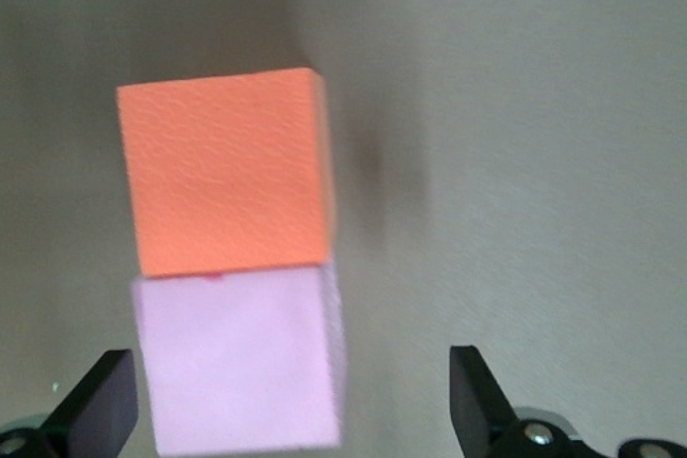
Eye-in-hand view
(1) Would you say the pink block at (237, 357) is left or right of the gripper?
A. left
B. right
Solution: A
